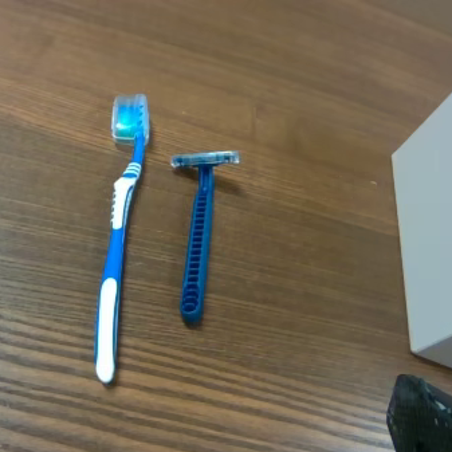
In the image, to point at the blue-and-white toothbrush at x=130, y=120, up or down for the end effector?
Up
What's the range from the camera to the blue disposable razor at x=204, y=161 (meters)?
0.277m
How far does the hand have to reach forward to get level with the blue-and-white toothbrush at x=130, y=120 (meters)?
0.217m
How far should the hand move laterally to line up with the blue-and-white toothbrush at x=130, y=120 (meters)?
0.034m to the left
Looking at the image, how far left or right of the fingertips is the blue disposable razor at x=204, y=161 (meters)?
0.013m to the right
